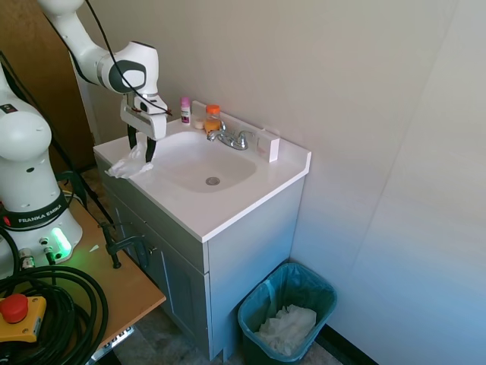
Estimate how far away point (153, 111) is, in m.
0.85
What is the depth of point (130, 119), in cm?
95.0
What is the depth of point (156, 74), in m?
0.86
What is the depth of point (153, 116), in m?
0.86
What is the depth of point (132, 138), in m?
0.99
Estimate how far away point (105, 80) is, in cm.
76.5
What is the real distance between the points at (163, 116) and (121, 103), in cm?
17.8
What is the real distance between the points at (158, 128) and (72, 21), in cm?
32.0
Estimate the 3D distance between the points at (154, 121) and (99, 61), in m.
0.20
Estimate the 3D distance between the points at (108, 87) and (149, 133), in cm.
17.1
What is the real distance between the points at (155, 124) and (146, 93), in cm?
9.3
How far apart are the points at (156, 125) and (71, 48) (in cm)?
27.6
